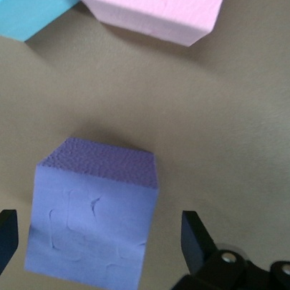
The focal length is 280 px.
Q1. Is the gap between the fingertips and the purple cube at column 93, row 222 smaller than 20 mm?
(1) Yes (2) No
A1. (2)

